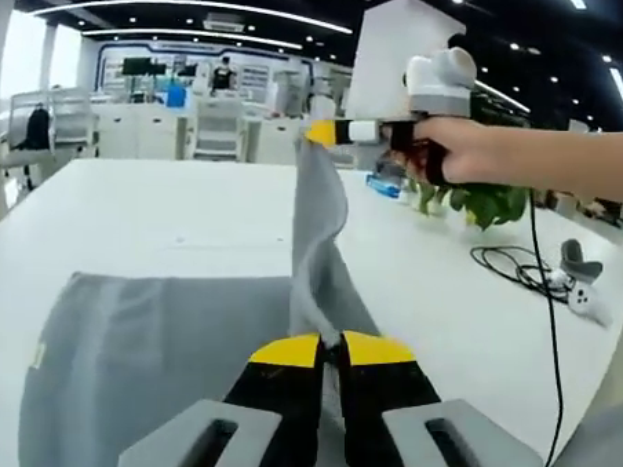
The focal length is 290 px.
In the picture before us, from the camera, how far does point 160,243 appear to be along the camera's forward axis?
498mm

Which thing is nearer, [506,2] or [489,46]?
[506,2]

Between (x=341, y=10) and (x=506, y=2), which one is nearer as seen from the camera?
(x=506, y=2)

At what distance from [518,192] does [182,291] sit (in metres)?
0.771

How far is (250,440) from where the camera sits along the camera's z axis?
5.4 cm

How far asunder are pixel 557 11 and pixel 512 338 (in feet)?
12.836

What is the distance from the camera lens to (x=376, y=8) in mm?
3160

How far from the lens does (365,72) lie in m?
3.395

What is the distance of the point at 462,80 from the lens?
0.744ft

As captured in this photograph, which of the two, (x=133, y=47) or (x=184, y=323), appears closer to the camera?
(x=184, y=323)

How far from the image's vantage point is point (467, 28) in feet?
9.809

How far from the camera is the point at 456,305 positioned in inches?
18.37

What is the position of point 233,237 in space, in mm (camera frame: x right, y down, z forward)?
(-156, 10, 573)

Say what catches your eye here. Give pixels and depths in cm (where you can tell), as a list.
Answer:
- white controller (583, 299): 42.7 cm
- grey towel (149, 362): 27.4 cm
- black cable (528, 273)
- green plant (473, 201): 66.1 cm
- white table (135, 225): 53.3 cm

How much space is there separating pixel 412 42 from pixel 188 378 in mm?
3622

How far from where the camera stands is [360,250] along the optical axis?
1.999 feet

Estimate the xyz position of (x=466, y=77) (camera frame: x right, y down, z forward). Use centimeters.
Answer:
(14.9, -14.9, 22.4)

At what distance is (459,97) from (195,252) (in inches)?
18.58
